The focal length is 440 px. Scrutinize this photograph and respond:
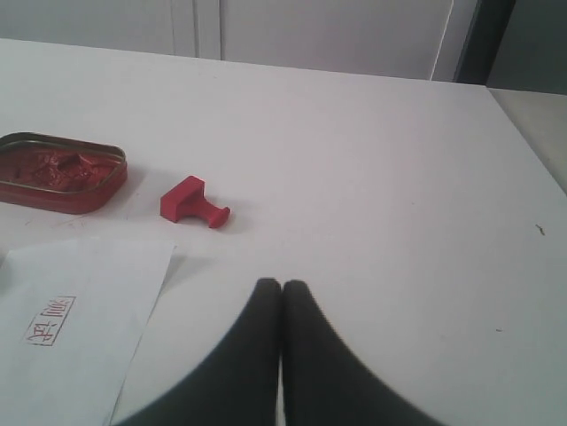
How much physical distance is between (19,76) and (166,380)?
0.546m

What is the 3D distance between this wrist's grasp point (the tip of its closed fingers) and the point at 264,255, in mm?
239

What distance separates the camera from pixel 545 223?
40.6 centimetres

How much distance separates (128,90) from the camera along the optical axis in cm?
60.1

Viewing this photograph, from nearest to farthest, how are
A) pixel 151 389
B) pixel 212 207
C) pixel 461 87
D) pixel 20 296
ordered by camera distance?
pixel 151 389 → pixel 20 296 → pixel 212 207 → pixel 461 87

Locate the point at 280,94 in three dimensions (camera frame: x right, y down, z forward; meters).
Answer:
(-0.003, -0.137, 0.613)

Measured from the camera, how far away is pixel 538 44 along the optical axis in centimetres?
81.2

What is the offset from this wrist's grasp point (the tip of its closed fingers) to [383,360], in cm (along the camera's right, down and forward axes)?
(6.6, 7.8, 16.6)

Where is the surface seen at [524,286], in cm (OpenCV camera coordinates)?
(18.8, 7.3, 34.2)

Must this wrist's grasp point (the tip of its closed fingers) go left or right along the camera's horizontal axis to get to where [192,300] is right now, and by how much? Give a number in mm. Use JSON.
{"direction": "left", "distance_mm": 65}

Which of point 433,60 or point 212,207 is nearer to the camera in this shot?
point 212,207

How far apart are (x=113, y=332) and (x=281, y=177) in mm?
219

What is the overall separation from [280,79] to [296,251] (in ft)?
1.207

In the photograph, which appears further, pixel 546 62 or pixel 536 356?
pixel 546 62

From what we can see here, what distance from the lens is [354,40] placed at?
868mm

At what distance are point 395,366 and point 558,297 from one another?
0.149 meters

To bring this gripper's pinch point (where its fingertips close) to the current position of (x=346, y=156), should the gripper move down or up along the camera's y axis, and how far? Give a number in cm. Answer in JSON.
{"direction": "up", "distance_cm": 7.1}

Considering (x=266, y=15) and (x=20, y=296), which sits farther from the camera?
(x=266, y=15)

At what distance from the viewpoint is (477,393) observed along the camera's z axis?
0.887 feet

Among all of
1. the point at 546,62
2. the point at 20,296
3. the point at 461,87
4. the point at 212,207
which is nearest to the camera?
the point at 20,296

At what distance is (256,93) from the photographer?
24.13 inches

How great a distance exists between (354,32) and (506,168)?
0.485 m

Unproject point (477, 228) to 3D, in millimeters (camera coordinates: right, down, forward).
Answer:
(175, 33, 395)

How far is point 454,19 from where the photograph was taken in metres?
0.834

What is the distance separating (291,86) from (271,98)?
53mm

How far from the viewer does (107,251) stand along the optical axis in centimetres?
35.4

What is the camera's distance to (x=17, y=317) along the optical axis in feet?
0.989
